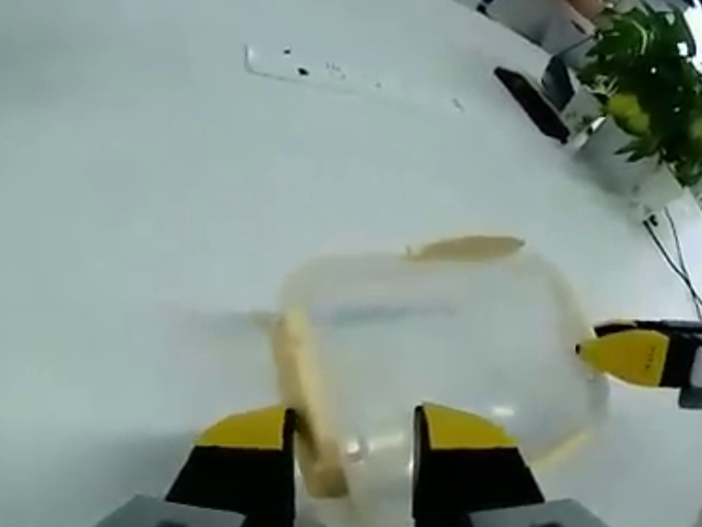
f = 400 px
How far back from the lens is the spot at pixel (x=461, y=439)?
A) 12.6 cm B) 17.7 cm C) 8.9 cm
C

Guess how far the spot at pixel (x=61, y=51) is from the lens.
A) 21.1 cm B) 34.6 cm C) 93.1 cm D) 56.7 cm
A

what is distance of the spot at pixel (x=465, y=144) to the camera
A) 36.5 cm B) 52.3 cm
A

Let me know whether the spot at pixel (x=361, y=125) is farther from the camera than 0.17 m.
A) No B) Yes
B

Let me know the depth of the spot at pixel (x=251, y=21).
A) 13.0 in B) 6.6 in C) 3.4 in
A

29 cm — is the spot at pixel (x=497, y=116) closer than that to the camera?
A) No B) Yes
A

